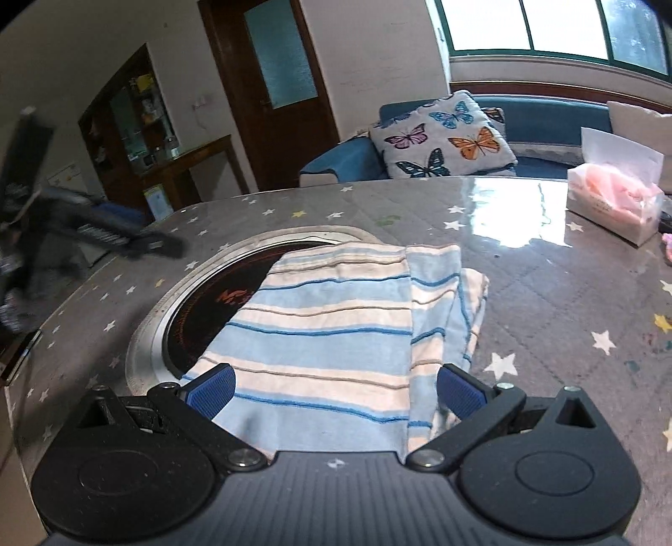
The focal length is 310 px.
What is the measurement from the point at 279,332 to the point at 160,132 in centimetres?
369.3

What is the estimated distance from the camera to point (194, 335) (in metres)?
0.311

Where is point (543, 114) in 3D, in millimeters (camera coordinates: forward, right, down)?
(1185, 1102, -939)

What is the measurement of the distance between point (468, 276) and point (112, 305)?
1.722 feet

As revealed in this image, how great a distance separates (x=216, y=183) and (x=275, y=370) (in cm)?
295.2

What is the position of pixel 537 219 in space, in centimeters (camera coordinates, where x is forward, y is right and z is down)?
(31.6, 24.6, -8.8)

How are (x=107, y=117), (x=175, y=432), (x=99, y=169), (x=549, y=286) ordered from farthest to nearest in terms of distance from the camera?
(x=99, y=169) > (x=107, y=117) > (x=549, y=286) > (x=175, y=432)

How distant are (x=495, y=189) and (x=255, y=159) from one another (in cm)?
242.8

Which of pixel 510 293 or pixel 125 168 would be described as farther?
pixel 125 168

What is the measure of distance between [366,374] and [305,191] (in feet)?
1.625

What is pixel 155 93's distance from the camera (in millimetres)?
2397

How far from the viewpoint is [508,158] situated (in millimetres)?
1193

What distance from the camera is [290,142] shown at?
235.1 centimetres

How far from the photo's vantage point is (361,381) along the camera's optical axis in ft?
0.587

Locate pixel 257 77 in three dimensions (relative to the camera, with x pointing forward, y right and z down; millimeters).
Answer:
(2111, -653, -1794)

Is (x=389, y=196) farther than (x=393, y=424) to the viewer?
Yes

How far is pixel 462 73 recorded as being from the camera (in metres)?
1.734

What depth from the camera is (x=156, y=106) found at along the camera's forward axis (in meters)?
2.554

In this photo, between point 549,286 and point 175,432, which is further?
point 549,286

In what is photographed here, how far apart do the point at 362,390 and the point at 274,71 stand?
281.9 centimetres

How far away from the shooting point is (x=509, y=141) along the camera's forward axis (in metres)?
1.370

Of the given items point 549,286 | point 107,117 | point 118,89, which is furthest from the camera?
point 107,117

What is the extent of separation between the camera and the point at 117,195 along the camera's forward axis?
3.745 metres
